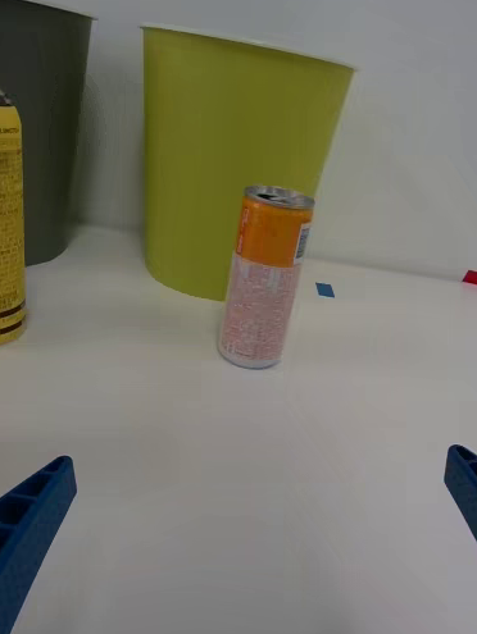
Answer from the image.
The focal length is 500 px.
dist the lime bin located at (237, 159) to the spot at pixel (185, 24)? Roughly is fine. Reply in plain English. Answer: Looks like 214 mm.
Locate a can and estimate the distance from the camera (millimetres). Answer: (264, 278), 358 mm
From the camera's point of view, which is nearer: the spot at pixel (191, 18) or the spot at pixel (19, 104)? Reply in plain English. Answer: The spot at pixel (19, 104).
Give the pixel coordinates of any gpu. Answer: No gpu in view, so I can't say.
